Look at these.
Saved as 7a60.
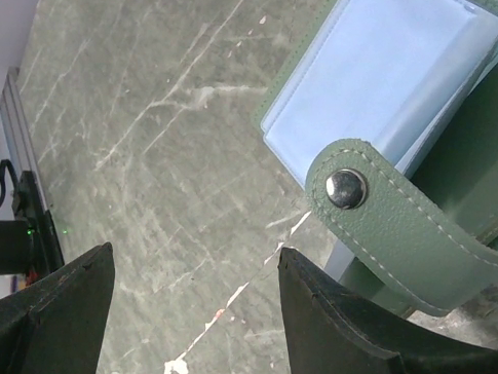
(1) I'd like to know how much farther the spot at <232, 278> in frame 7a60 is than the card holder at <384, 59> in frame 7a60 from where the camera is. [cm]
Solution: 7 centimeters
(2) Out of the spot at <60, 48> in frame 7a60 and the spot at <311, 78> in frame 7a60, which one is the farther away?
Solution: the spot at <60, 48> in frame 7a60
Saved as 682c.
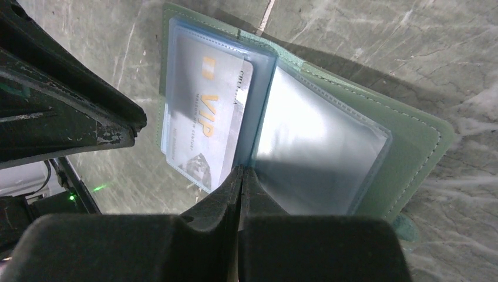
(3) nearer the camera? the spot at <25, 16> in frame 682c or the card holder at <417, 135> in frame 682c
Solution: the card holder at <417, 135> in frame 682c
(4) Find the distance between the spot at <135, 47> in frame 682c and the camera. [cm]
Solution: 21 centimeters
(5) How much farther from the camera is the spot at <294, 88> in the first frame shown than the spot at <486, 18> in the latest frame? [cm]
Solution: 14 centimeters
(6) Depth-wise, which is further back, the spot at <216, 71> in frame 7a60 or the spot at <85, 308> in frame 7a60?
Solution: the spot at <216, 71> in frame 7a60
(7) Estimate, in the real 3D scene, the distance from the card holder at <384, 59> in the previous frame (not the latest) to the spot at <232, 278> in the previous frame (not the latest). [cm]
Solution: 14 centimeters
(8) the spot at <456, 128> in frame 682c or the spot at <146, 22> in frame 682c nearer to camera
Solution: the spot at <456, 128> in frame 682c
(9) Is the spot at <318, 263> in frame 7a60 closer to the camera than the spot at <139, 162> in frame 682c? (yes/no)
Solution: yes
